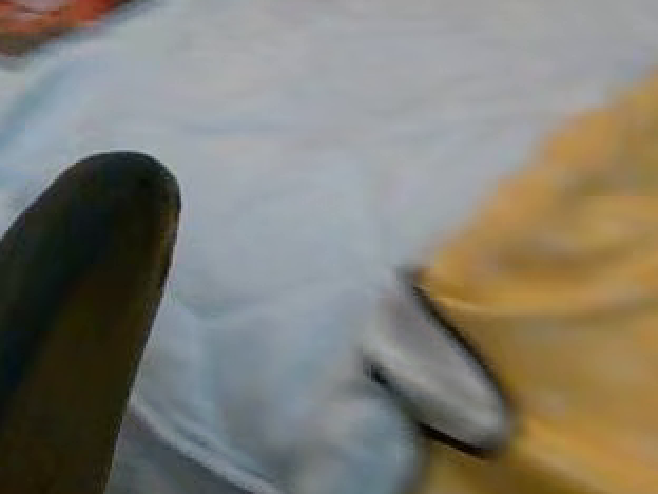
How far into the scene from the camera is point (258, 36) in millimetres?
535

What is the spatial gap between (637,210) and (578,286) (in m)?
0.041

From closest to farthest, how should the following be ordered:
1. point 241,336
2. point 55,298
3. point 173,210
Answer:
point 55,298 < point 173,210 < point 241,336

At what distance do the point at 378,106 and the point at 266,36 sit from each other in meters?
0.120

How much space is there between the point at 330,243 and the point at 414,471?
118 millimetres

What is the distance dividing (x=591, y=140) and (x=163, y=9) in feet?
1.160

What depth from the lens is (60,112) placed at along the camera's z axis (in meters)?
0.499

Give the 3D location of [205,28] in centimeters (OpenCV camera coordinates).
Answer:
(-8.1, -14.3, 55.1)

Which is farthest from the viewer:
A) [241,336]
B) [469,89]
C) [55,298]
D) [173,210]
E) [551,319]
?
[469,89]

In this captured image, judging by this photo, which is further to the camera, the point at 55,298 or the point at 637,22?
the point at 637,22

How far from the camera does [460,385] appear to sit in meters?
0.286

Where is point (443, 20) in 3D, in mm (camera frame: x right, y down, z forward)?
(74, -146, 536)

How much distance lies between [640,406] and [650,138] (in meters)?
0.116

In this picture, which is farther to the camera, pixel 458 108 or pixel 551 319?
pixel 458 108

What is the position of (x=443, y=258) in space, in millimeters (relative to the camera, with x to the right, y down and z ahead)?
(42, 4, 313)

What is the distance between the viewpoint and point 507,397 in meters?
0.276

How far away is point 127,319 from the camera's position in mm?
89

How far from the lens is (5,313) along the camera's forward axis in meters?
0.070

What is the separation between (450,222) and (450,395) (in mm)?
102

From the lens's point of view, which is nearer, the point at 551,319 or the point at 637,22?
the point at 551,319

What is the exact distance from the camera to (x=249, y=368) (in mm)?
361

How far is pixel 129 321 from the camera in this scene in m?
0.090

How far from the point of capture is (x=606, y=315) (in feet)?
0.914
